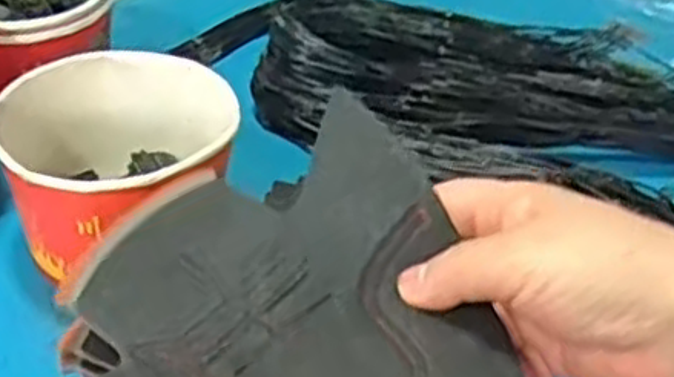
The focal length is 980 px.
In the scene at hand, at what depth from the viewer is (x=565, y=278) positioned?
0.34 metres

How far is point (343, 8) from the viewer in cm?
64.2

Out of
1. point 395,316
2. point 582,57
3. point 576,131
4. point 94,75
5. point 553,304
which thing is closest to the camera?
point 553,304

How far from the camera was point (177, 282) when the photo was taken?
1.255ft

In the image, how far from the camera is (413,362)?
1.163 feet

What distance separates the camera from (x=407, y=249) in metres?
0.39

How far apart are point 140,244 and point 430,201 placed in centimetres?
11.8

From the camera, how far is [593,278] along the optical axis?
13.09 inches

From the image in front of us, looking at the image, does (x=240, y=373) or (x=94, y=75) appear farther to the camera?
(x=94, y=75)

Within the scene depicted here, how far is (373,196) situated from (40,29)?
0.797ft

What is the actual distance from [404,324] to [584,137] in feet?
0.87

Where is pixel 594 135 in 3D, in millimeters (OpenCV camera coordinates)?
(149, -30, 597)

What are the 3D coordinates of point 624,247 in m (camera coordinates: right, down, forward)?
(0.094, 0.020, 0.337)

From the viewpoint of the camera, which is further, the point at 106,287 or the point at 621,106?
the point at 621,106

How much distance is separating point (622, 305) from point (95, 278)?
195 millimetres

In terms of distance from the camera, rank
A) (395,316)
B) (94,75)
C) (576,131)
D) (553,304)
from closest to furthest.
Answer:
(553,304)
(395,316)
(94,75)
(576,131)

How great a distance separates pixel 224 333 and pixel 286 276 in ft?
0.11

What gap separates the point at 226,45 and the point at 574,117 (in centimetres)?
24.5

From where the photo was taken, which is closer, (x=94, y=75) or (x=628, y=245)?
(x=628, y=245)

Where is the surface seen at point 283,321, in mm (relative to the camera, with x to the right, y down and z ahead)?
(-20, 51, 373)

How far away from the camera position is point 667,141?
0.62m

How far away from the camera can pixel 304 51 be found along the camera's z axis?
1.910 ft

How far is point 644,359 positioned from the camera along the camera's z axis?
342 millimetres
